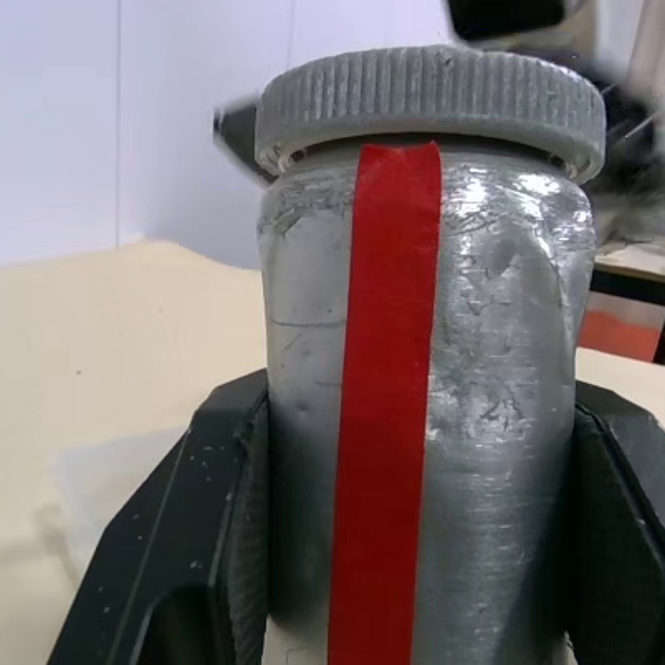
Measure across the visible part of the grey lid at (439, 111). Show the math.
Physical span: about 4.4 cm
Opposite edges: (258, 106), (605, 116)
Span in the image = sqrt((605 - 258)^2 + (116 - 106)^2) = 347 px
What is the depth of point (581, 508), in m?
0.08
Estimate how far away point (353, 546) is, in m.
0.07
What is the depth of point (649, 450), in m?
0.07
